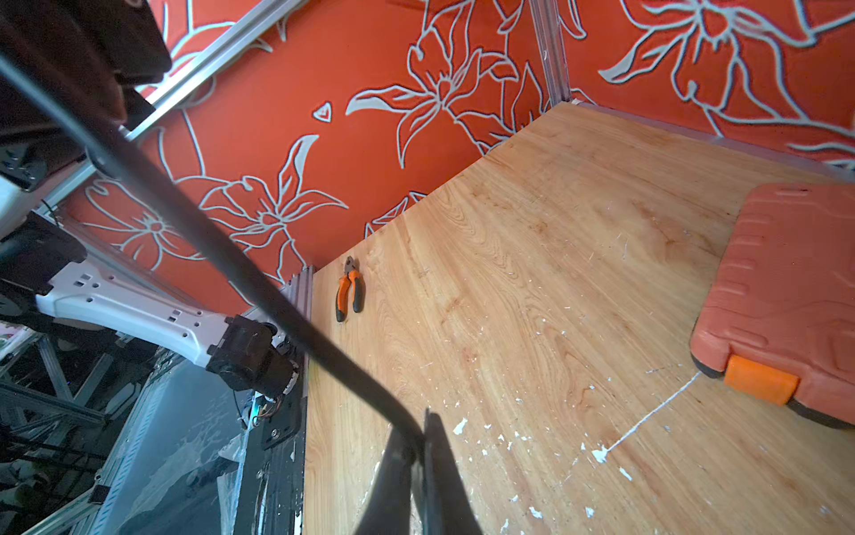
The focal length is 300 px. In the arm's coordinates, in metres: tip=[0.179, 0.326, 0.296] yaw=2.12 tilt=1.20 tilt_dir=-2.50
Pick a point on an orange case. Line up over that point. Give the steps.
Orange case: at (770, 314)
Where the gripper would land: (483, 509)
Gap right in the image ≈ 0.261 m
Gap up in the image ≈ 0.112 m
Image right, in the arm's axes = (cos(yaw), sin(yaw)) = (cos(2.12), sin(2.12)) = (-0.522, 0.853)
Image up, in the arm's axes = (-sin(yaw), cos(yaw)) = (-0.853, -0.522)
Move = gap right × image right + gap up × image up = 0.261 × (-0.522, 0.853) + 0.112 × (-0.853, -0.522) = (-0.232, 0.164) m
Goal = tip + move = (0.179, 0.326) + (-0.232, 0.164) = (-0.053, 0.490) m
Length of the move = √((-0.232)² + 0.164²) = 0.284 m
Lined up to begin with (within 0.02 m)? 0.284 ≥ 0.02, so no
